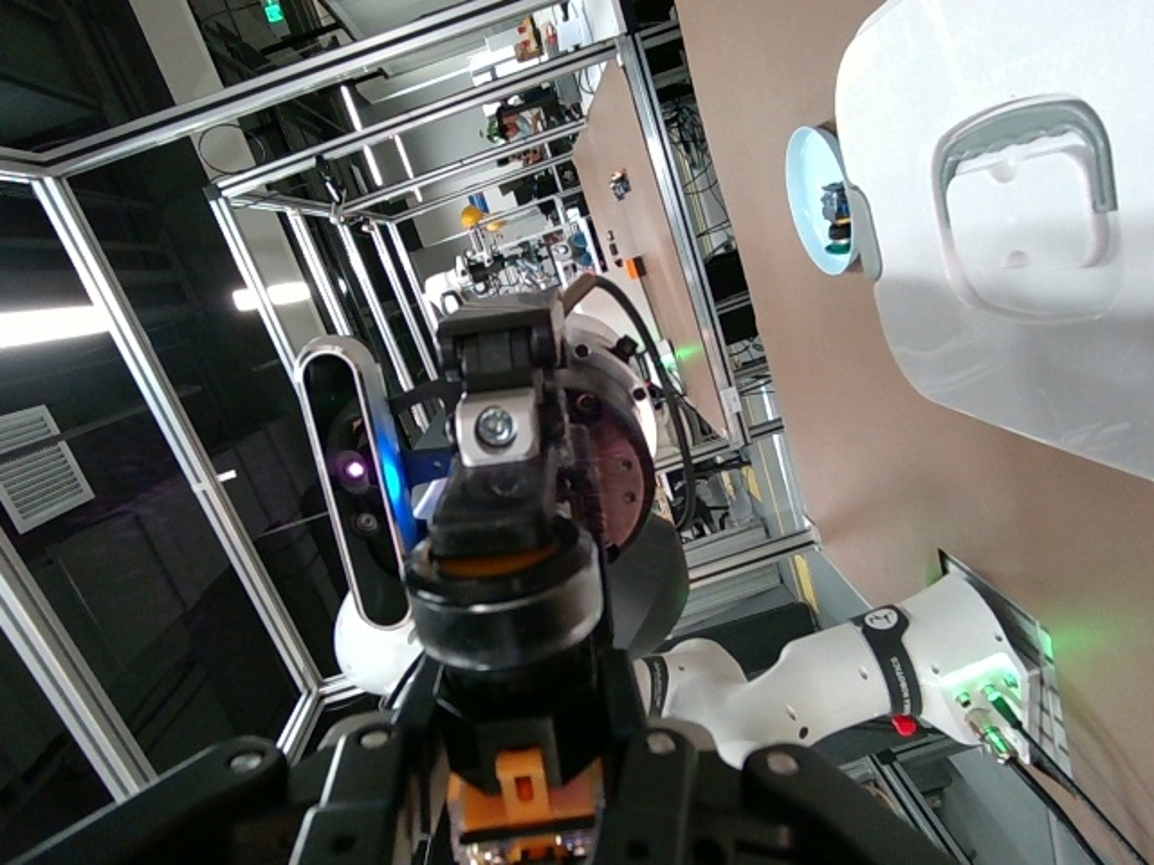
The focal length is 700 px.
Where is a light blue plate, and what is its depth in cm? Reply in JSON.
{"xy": [815, 163], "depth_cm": 85.1}
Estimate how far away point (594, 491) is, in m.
0.228
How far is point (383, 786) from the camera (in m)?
0.101
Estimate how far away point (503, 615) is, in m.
0.116
